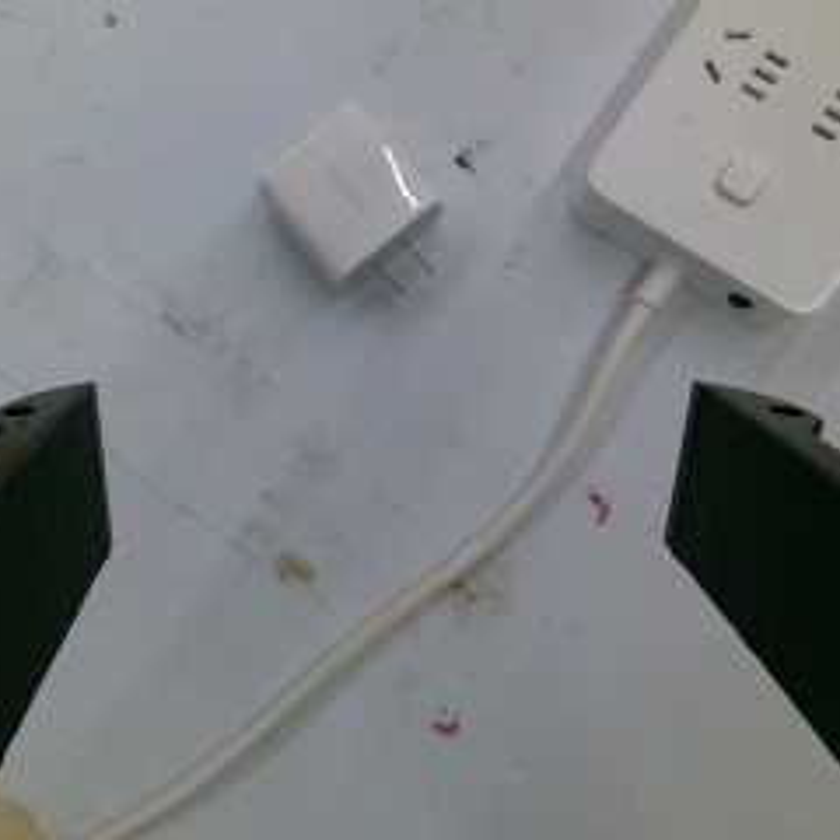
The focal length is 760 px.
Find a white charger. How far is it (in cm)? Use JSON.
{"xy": [355, 201], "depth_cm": 26.1}
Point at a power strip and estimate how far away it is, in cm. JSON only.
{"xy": [803, 99], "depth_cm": 23.9}
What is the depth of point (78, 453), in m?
0.106
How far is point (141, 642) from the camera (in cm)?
29.1
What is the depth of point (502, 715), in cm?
27.1
